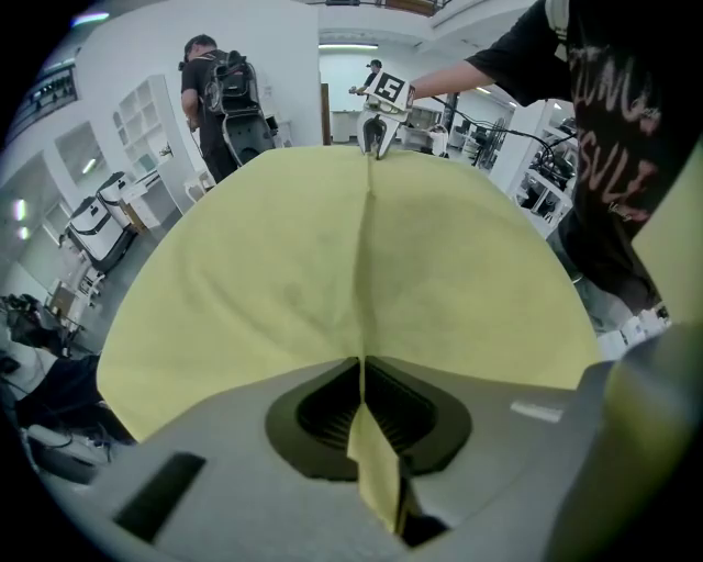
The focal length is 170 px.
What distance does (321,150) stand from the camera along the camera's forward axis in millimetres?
398

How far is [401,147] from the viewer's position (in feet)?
11.338

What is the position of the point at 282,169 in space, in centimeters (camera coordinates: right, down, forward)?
(-17.8, -25.6, 33.5)

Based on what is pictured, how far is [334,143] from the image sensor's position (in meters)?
3.370

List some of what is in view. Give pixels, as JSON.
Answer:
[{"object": "tablecloth", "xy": [367, 450]}]

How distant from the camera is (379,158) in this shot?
0.352 meters

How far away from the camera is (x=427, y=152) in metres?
3.347

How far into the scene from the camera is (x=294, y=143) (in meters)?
1.616

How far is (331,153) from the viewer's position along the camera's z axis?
38.9 cm

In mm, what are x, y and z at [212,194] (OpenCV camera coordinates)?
(-317, -180, 273)

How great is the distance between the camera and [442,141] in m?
2.972
